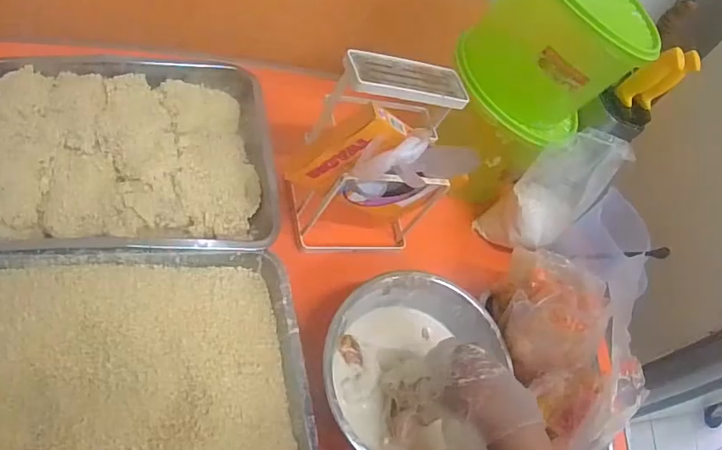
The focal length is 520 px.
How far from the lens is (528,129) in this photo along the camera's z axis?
2.127 ft

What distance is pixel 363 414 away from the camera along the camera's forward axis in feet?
1.754

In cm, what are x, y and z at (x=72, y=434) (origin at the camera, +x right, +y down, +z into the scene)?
(-26.8, 19.9, 41.0)

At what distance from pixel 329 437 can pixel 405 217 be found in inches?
12.08

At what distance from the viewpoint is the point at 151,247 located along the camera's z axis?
50.6cm

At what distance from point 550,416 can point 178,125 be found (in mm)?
562

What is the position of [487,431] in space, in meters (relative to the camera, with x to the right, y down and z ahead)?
(0.116, 0.180, 0.429)

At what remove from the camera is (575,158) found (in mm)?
648

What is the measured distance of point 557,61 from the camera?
54.9 centimetres

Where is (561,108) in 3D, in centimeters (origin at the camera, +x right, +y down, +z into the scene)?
(26.6, -15.2, 64.0)

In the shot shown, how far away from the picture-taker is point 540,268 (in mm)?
618

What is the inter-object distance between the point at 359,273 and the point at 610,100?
0.442 meters

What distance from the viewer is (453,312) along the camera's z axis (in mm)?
627

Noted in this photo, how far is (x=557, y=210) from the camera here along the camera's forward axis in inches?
28.09

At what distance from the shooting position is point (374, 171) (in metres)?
0.522
